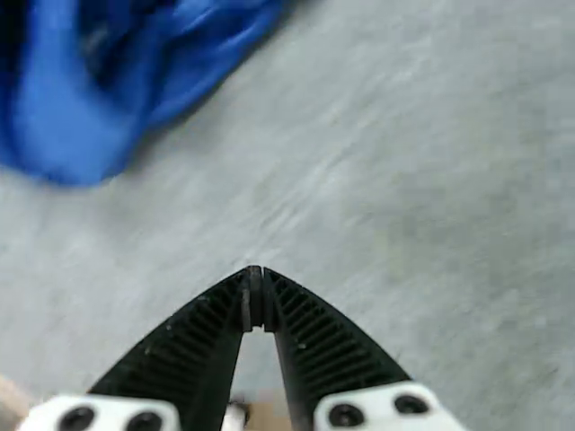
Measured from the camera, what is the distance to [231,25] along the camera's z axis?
0.606ft

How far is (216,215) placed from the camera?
0.700 feet

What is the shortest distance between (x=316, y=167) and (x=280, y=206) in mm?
28

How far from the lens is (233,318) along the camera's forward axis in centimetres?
11.0

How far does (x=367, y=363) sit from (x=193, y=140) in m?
0.146

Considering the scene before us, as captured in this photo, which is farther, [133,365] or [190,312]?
[190,312]

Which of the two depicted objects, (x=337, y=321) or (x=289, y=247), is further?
(x=289, y=247)

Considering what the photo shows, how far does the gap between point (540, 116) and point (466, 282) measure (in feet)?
0.301

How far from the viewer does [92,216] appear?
0.214 meters

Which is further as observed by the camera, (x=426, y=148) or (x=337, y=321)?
(x=426, y=148)

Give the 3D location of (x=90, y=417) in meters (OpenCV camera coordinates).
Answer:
(-0.032, 0.036, 0.071)

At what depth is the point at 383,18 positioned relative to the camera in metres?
0.186

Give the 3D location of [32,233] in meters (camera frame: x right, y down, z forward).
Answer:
(-0.128, 0.012, 0.216)

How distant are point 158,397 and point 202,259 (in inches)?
5.58

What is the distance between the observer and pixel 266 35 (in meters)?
0.189

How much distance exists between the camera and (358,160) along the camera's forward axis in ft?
0.673

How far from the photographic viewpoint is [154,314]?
229mm

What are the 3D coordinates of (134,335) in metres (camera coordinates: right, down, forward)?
(-0.080, 0.071, 0.232)

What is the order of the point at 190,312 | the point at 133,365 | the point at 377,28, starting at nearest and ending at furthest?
the point at 133,365 < the point at 190,312 < the point at 377,28

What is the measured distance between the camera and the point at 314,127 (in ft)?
0.658

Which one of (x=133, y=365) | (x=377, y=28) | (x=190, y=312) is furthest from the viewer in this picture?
(x=377, y=28)

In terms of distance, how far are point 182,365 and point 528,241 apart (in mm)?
202

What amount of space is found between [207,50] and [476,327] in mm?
205
